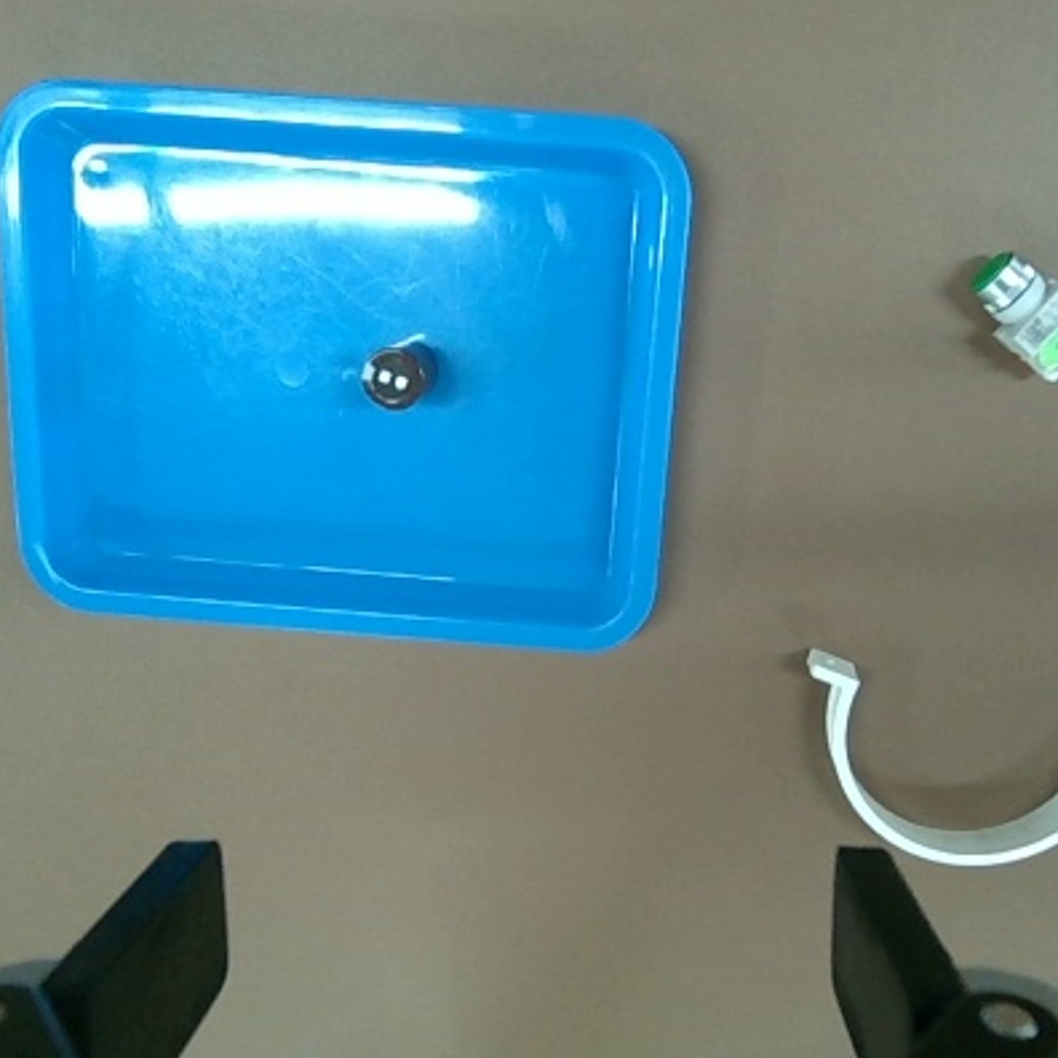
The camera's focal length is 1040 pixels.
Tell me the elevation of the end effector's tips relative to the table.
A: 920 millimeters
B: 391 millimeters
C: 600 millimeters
B
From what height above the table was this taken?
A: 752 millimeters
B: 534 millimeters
B
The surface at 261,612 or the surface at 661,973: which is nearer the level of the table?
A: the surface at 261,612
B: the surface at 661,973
B
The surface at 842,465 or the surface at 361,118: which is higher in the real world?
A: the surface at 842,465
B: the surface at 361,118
B
